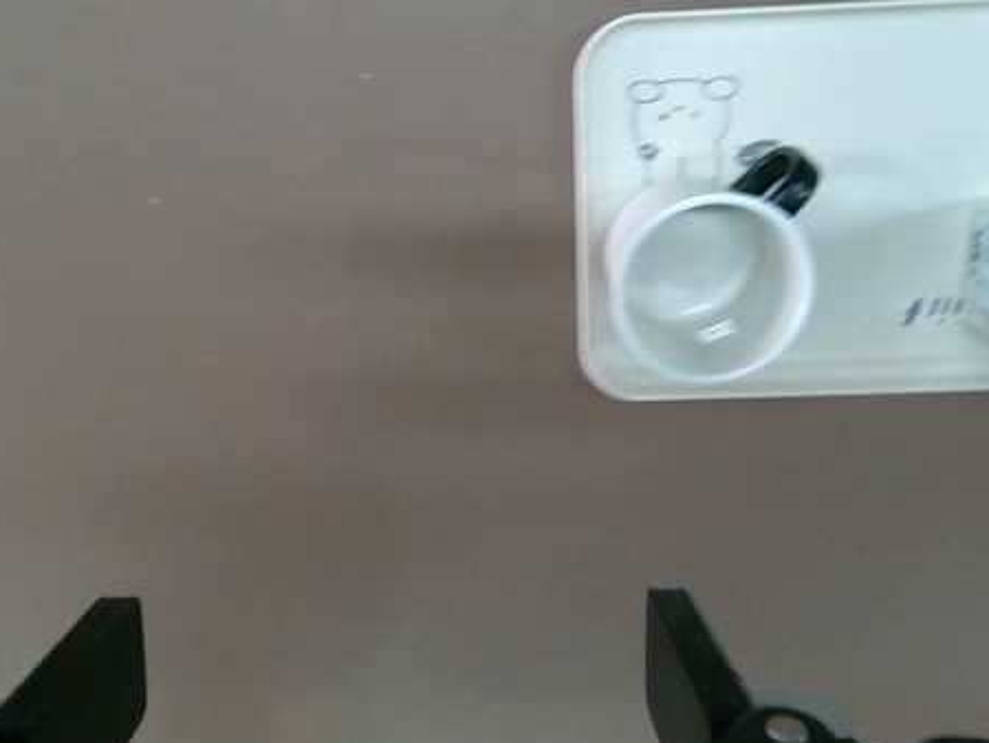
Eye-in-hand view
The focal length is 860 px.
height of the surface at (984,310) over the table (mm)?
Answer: 23 mm
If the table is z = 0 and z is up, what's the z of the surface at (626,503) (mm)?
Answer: 0 mm
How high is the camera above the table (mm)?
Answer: 486 mm
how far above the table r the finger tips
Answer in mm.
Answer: 345 mm
